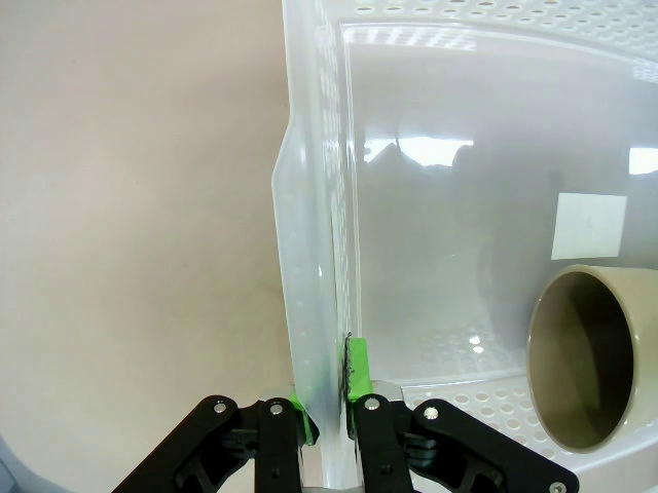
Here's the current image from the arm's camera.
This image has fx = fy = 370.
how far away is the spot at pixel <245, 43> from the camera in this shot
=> 0.157 m
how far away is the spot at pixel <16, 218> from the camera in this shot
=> 0.202 m
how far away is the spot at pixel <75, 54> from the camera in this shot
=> 0.163 m
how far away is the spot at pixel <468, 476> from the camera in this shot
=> 0.082 m
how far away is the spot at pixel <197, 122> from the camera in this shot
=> 0.172 m
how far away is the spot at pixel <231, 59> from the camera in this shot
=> 0.160 m
